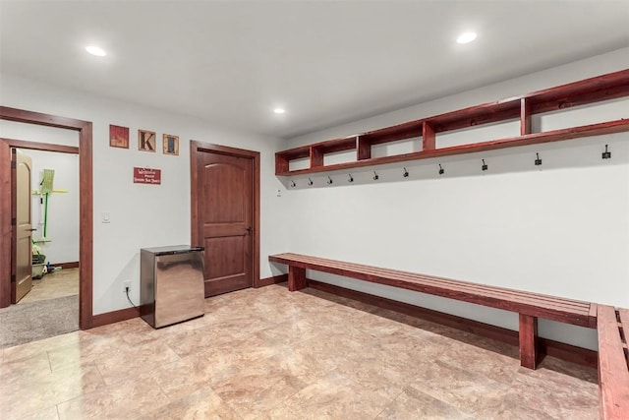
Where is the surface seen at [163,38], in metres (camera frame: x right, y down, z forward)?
(-1.09, -1.23, 2.14)

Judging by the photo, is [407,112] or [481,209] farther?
[407,112]

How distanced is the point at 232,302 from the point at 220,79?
2.80 metres

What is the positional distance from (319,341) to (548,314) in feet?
6.17

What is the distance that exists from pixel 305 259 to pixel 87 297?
2.62 metres

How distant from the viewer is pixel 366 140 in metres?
3.81

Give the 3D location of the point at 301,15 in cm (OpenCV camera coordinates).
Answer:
(-8, -124, 190)

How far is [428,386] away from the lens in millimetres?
2131

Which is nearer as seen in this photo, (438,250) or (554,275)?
(554,275)

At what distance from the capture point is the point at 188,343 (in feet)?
9.21

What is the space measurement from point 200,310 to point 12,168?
3178mm

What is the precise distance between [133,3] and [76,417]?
99.1 inches

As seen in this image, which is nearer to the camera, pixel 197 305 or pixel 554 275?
pixel 554 275

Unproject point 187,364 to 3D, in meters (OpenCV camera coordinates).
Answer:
(-1.04, 1.26, 2.43)

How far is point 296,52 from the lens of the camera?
2.35 metres

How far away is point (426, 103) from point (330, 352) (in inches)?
111

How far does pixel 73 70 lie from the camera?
2.63 metres

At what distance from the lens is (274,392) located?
2053 millimetres

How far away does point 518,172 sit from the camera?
277 centimetres

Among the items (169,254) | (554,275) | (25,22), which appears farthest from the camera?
(169,254)

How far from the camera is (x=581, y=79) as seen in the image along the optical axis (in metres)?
2.45

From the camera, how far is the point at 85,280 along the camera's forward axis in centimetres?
314

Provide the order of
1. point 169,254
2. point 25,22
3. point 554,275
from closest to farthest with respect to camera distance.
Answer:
point 25,22, point 554,275, point 169,254
